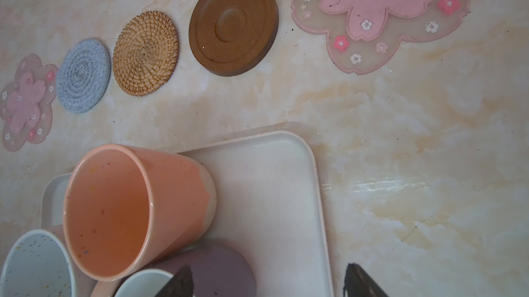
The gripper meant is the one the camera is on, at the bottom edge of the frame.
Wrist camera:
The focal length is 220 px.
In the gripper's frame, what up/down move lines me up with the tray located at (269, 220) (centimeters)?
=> Down 6.0 cm.
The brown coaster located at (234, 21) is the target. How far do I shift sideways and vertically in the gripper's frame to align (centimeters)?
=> Left 3.8 cm, up 10.5 cm.
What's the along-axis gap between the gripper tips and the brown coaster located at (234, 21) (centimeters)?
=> About 22.1 cm.
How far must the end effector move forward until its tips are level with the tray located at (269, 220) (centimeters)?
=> About 10.3 cm.
